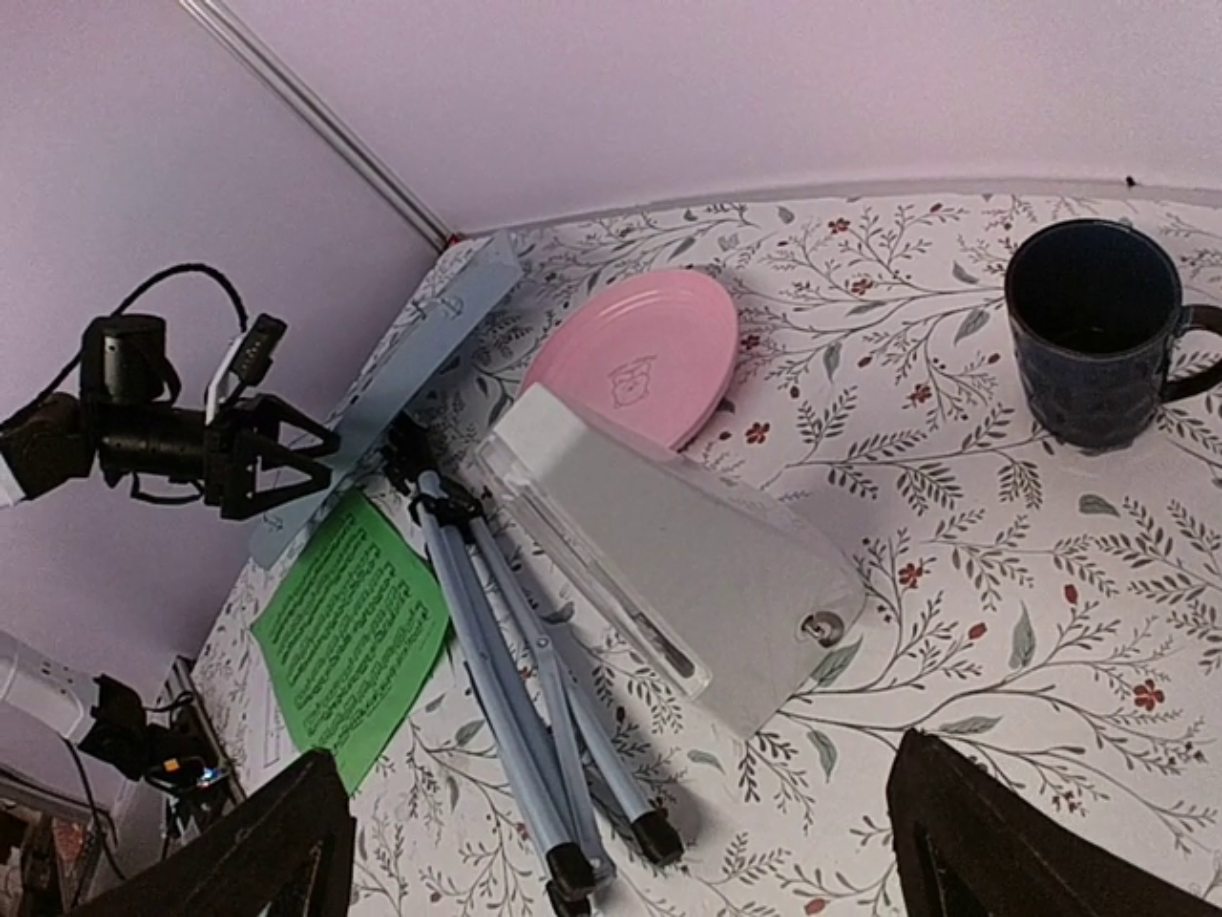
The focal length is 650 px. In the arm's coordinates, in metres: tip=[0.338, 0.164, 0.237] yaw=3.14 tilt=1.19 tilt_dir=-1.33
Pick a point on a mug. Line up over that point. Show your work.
Mug: pixel (1098, 402)
Where the gripper would land: (885, 833)
Error right in the picture ≈ 0.154 m
Error up in the picture ≈ 0.149 m
Picture right, in the arm's axes = (cos(yaw), sin(yaw)) = (cos(3.14), sin(3.14)) = (-1.000, 0.002)
Picture up, in the arm's axes = (-sin(yaw), cos(yaw)) = (-0.002, -1.000)
Move = error right · picture right + error up · picture up = 0.154 · (-1.000, 0.002) + 0.149 · (-0.002, -1.000) = (-0.154, -0.149) m
Goal = tip + move = (0.338, 0.164) + (-0.154, -0.149) = (0.184, 0.015) m
Distance to move = √((-0.154)² + (-0.149)²) = 0.214 m
Lined up before moving (within 0.02 m)? 0.214 ≥ 0.02, so no
